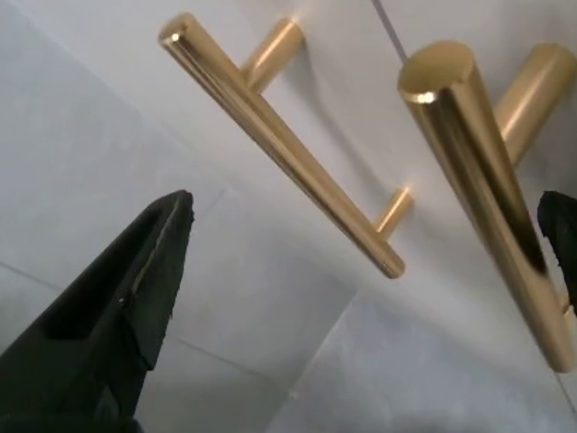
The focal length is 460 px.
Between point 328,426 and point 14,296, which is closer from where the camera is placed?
point 14,296

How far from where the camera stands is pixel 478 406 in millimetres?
684

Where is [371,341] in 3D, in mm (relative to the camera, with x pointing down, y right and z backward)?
(229, 152, -833)

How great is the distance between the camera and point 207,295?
67.9 cm

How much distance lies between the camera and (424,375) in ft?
2.46

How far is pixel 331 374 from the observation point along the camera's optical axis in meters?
0.85

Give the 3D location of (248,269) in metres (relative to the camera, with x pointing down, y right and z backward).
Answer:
(0.080, -0.058, -0.703)

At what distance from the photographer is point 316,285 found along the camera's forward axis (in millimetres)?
807

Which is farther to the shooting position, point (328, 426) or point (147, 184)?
point (328, 426)

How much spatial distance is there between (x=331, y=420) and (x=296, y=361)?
0.12 m

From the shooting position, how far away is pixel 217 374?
75.6 cm

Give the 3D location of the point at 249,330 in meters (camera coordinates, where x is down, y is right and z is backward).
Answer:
(0.184, -0.061, -0.757)

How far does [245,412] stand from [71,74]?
0.62 meters

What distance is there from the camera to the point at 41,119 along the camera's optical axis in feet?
1.58

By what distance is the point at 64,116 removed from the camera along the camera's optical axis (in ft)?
1.60

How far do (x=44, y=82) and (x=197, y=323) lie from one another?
375 millimetres

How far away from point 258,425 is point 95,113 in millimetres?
630

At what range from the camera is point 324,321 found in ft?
2.82

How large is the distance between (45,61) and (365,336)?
2.134ft

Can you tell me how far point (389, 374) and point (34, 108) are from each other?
25.56 inches
